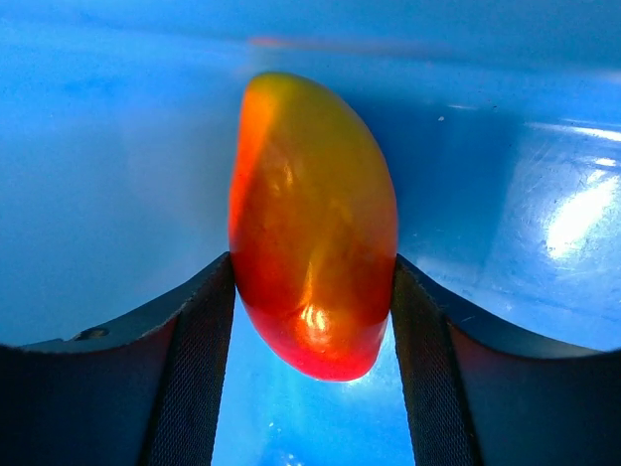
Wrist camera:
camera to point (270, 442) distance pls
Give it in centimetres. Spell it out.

Twenty-five centimetres

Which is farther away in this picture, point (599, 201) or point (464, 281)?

Point (464, 281)

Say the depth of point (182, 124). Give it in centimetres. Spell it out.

Eighteen centimetres

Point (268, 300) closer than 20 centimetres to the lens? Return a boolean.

True

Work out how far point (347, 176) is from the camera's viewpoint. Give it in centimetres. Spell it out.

Twelve centimetres

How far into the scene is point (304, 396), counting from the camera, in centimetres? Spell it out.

Twenty-two centimetres

